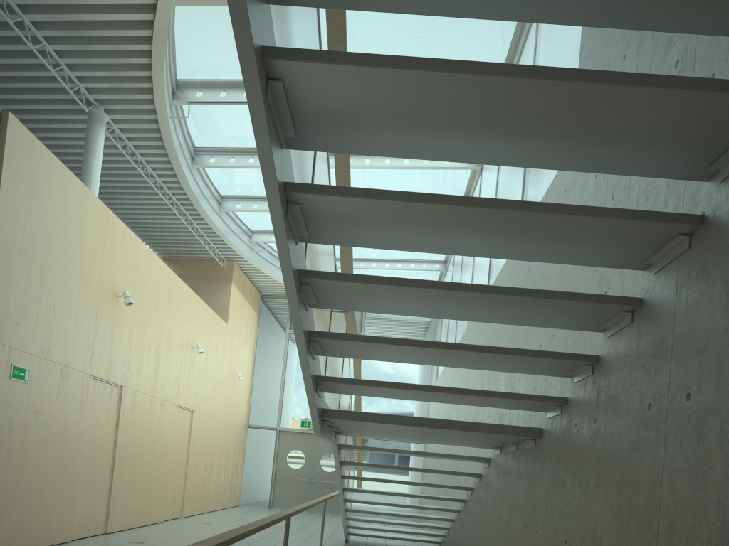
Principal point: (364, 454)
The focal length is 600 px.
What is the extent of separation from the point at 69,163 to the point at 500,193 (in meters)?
6.26

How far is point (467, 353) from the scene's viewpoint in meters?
3.19

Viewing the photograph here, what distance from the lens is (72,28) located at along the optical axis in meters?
5.99

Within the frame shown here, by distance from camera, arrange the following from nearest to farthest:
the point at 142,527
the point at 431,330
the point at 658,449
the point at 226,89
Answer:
the point at 658,449 → the point at 226,89 → the point at 142,527 → the point at 431,330

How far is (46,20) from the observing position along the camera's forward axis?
19.2 ft

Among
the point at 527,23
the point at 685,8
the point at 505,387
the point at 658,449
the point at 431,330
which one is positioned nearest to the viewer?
the point at 685,8

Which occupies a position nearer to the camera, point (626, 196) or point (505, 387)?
point (626, 196)

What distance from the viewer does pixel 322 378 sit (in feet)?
12.0

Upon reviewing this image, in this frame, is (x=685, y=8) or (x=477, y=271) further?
(x=477, y=271)

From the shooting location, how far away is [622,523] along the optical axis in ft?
8.61

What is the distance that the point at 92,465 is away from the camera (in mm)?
7703

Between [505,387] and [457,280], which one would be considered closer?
[505,387]

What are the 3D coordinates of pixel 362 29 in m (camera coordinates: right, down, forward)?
(-0.02, -4.64, 6.60)

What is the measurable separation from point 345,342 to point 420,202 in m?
1.10

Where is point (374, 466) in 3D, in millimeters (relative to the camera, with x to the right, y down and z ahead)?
(103, 138, 6459)

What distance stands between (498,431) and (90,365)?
5405 mm

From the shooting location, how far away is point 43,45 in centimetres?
622

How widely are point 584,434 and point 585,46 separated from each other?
2.65m

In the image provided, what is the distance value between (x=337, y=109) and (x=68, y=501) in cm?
642

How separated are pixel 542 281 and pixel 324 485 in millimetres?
11957

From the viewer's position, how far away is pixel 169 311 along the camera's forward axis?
9.74 meters

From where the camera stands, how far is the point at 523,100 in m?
1.80

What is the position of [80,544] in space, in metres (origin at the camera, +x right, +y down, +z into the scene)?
(-3.35, 1.08, 7.15)
